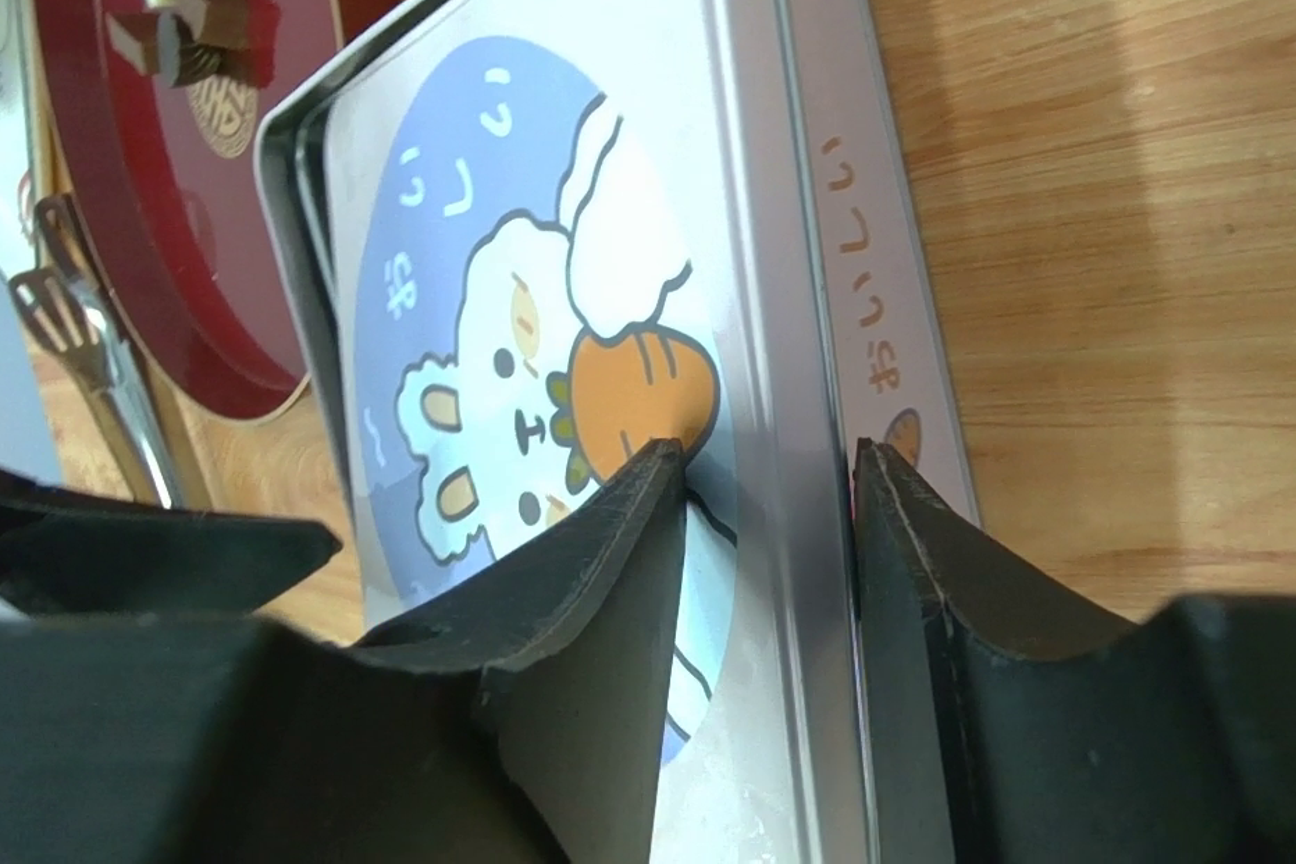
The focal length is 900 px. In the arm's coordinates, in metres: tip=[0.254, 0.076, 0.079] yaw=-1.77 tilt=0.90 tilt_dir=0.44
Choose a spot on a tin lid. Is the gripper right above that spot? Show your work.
Tin lid: at (516, 240)
Where the gripper would land: (763, 463)
Offset right in the image ≈ -0.066 m
Offset up in the image ≈ 0.035 m
Image right, in the arm's axes = (cos(yaw), sin(yaw)) = (cos(-1.77), sin(-1.77)) = (-0.198, -0.980)
Image up, in the arm's axes = (-sin(yaw), cos(yaw)) = (0.980, -0.198)
Move = offset right × image right + offset up × image up = -0.066 × (-0.198, -0.980) + 0.035 × (0.980, -0.198) = (0.047, 0.058) m
New position = tip + move = (0.254, 0.076) + (0.047, 0.058) = (0.301, 0.134) m
Distance to move = √(0.047² + 0.058²) = 0.075 m
Lined up (within 0.02 m)? 0.075 ≥ 0.02, so no
